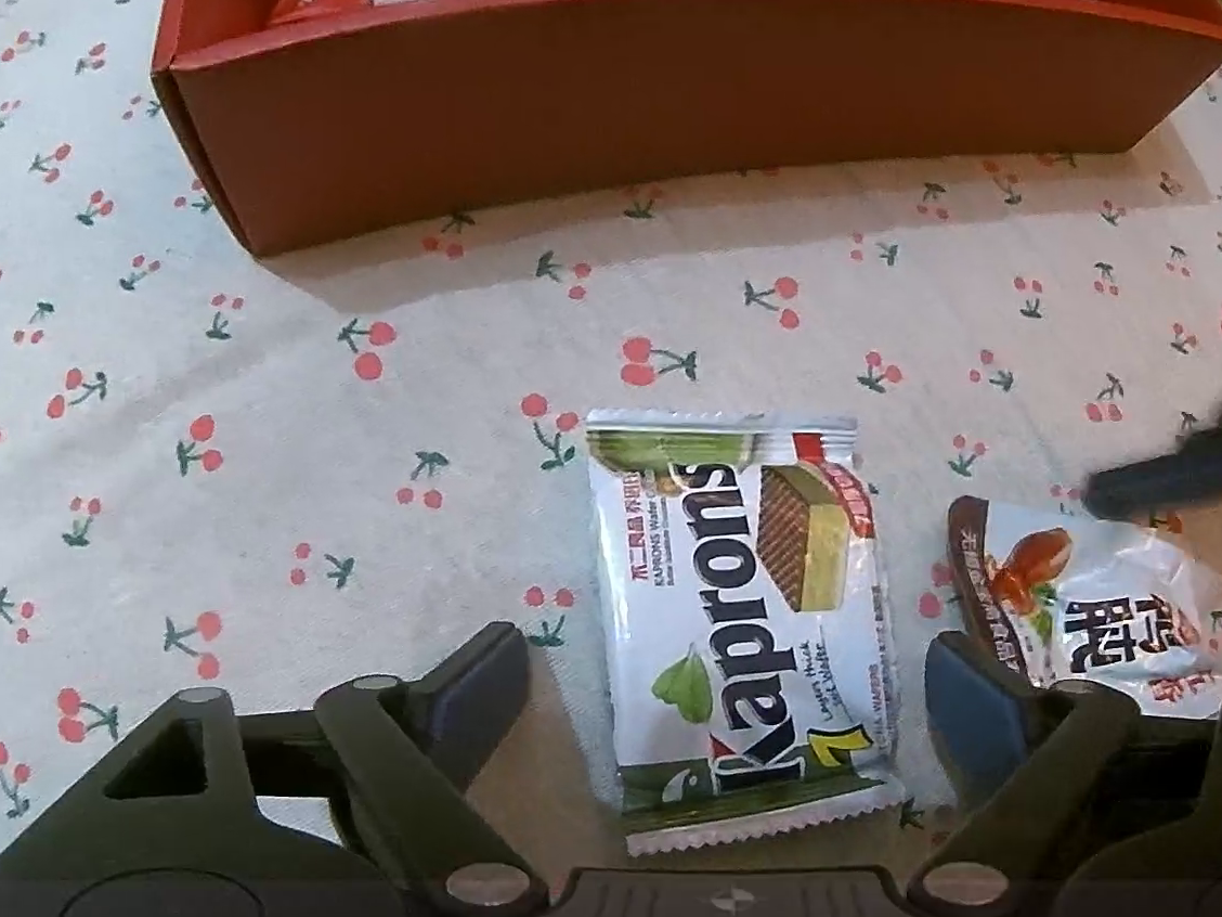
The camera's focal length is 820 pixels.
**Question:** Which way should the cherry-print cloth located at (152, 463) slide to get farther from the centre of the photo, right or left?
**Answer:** Left.

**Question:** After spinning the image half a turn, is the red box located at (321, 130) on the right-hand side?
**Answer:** Yes.

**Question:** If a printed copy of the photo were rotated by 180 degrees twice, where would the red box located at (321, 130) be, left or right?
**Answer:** Left.

